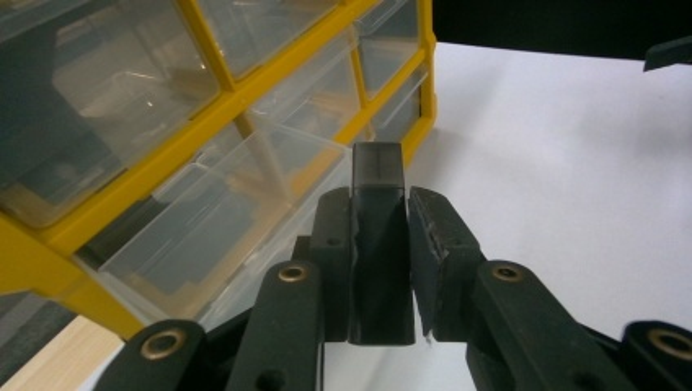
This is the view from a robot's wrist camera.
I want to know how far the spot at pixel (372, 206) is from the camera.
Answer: 9.2 cm from the camera.
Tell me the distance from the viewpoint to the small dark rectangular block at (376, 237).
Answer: Around 9.0 cm.
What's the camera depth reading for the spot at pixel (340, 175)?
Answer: It's 17.6 cm away.
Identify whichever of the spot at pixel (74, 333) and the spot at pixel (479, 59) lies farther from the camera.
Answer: It's the spot at pixel (479, 59).
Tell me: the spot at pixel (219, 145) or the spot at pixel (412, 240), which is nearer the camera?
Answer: The nearer one is the spot at pixel (412, 240).
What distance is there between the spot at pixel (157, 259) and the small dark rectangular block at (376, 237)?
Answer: Looks like 15.6 cm.
